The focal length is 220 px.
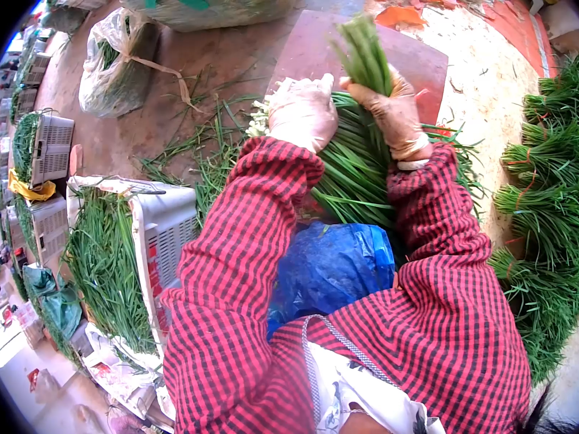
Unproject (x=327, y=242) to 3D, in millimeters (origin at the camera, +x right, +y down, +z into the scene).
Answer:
(51, 34, 296)

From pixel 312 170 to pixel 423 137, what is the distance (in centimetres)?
14.8

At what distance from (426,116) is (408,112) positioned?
0.551 feet

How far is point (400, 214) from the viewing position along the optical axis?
28.6cm

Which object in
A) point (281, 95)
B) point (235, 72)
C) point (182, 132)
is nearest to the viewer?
point (281, 95)

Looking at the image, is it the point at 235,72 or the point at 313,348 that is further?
the point at 235,72

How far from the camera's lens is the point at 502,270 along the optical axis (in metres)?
0.517

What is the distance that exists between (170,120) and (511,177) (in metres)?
1.365

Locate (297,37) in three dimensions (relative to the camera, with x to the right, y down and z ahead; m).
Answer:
(0.009, -0.356, 0.332)

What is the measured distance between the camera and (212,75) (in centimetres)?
68.6

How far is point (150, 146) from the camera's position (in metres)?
0.790

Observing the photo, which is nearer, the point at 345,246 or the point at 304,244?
the point at 345,246

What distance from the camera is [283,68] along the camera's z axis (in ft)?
1.169

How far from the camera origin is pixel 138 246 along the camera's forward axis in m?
0.441

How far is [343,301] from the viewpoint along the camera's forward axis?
298 millimetres

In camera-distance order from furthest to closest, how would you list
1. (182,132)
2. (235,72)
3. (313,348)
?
1. (182,132)
2. (235,72)
3. (313,348)

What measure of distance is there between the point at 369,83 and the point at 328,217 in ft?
0.787

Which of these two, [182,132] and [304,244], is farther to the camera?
[182,132]

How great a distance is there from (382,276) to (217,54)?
3.008ft

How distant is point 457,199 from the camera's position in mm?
232

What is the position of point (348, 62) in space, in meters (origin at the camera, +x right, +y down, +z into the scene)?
(0.067, -0.186, 0.211)

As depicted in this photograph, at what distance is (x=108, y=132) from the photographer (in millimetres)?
777

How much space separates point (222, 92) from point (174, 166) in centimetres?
34.1
